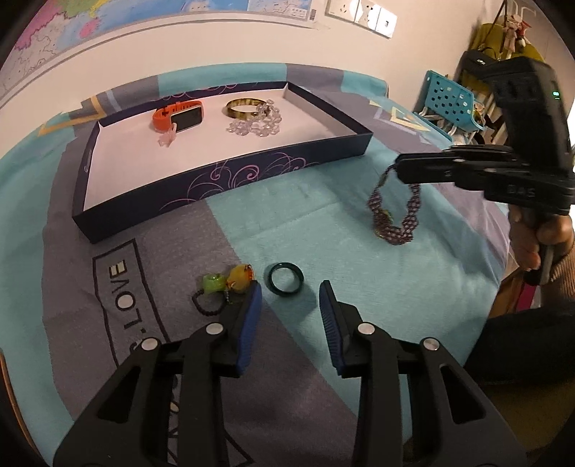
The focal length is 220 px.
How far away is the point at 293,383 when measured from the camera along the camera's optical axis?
0.322 ft

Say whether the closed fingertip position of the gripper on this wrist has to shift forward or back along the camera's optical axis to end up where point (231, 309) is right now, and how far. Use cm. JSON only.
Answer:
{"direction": "back", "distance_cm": 3.8}

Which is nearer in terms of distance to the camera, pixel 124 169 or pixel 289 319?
pixel 289 319

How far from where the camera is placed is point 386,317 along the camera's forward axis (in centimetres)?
13.0

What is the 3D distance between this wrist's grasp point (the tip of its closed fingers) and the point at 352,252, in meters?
0.058

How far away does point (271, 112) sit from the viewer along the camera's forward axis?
264mm

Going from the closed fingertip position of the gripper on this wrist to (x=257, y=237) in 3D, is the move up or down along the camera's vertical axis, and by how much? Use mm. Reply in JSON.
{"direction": "up", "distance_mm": 31}

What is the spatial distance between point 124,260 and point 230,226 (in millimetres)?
83

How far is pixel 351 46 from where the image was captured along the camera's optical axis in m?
0.392

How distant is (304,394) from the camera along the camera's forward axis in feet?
0.311

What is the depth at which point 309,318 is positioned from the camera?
0.123 m

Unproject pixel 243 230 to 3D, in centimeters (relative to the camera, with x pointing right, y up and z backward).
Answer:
(-3.2, 0.1, -15.3)

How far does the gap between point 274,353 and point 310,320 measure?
29mm

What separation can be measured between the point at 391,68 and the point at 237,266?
0.748 metres

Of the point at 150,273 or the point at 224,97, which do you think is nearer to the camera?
the point at 150,273

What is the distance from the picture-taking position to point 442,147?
0.351 meters

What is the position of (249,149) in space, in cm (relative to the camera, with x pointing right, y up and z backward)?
(-4.0, 8.3, -21.1)

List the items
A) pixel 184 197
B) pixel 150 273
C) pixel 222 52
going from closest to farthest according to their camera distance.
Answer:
1. pixel 150 273
2. pixel 184 197
3. pixel 222 52

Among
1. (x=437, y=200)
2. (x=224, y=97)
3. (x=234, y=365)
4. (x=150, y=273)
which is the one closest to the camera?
(x=234, y=365)

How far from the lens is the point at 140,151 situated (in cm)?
18.5

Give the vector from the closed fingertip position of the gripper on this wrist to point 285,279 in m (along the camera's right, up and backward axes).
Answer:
(-0.002, 0.005, -0.006)

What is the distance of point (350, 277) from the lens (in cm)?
14.5

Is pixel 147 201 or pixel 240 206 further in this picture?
pixel 240 206

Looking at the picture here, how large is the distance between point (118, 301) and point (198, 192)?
0.322 feet

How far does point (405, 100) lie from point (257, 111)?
2.442 ft

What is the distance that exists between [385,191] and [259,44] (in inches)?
14.48

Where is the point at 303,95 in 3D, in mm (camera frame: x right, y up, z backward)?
(22, 207, -289)
